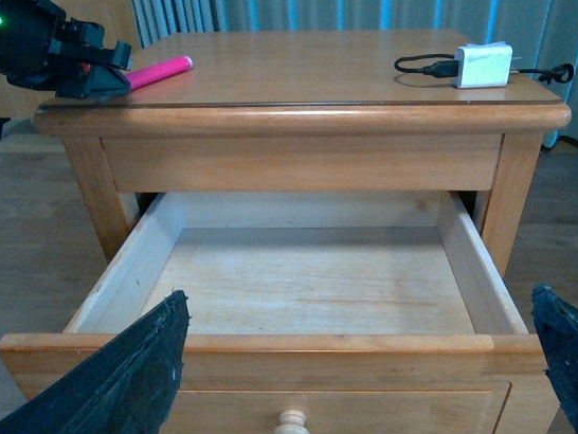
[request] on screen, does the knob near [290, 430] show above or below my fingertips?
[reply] below
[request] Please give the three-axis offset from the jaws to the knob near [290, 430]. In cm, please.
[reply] 2.8 centimetres to the left, 20.0 centimetres down, 9.2 centimetres forward
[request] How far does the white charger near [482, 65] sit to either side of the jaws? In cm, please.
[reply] 14.2 centimetres to the right
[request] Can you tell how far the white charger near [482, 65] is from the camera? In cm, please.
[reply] 38.9 centimetres
